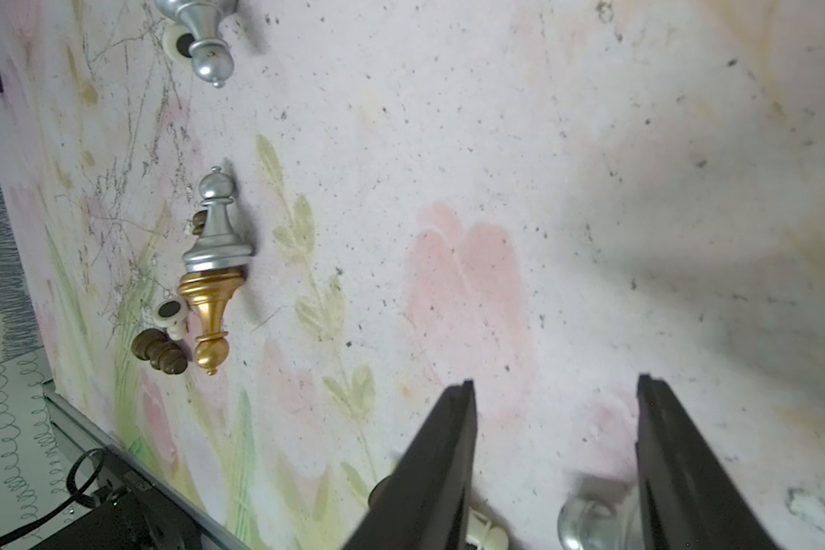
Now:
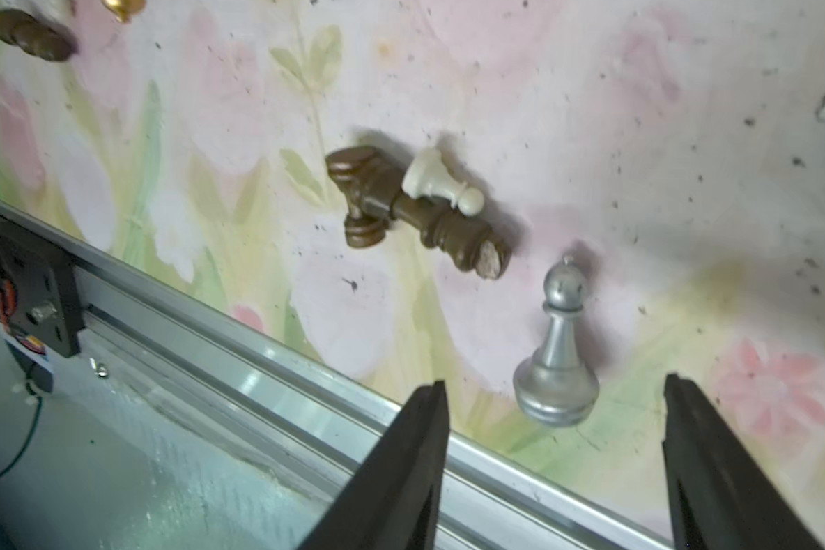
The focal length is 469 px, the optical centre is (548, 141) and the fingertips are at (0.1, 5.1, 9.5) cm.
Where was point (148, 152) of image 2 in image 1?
[245, 447]
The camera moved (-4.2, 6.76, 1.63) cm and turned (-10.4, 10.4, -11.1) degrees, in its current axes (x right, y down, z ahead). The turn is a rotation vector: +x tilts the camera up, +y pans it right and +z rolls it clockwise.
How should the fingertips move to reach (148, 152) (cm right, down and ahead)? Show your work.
Match in image 1: (245, 447)
Lens distortion: small, but non-square pixels can throw off triangulation
Estimated depth ≈ 22.8 cm
Right of the camera = (x - centre x) * depth / focal length = (148 - 548) * 22.8 / 469 = -19.4 cm
Down from the camera = (y - centre y) * depth / focal length = (152 - 141) * 22.8 / 469 = 0.5 cm
Offset = (right, down, depth) - fingertips = (-19.4, 0.5, 22.8) - (0.1, 5.1, 9.5) = (-19.5, -4.6, 13.3) cm
Would closing now pinch that exact spot? no
